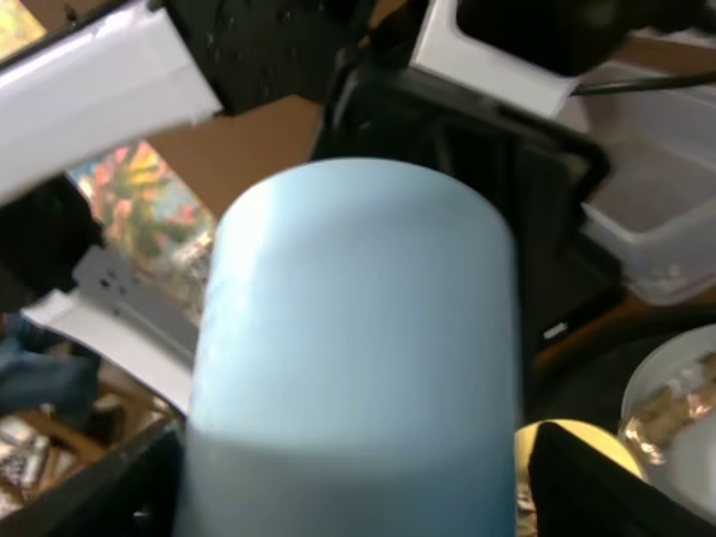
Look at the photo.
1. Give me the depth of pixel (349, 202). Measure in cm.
8.9
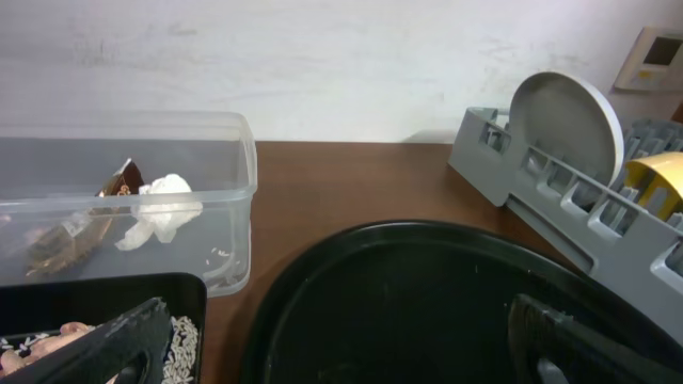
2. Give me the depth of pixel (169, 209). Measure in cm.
23.8
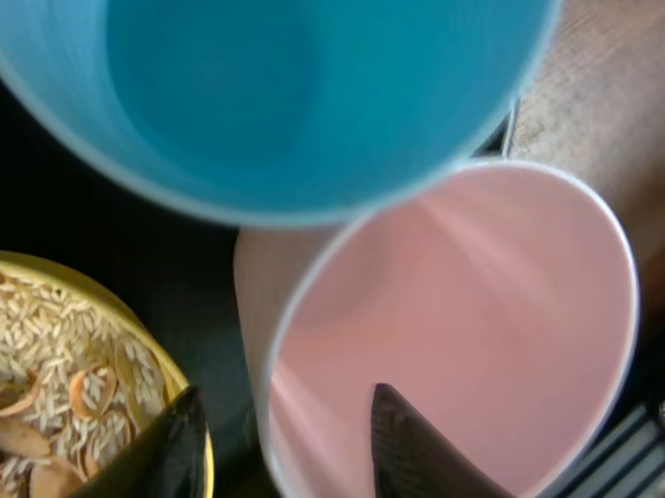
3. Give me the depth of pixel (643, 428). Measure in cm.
23.5
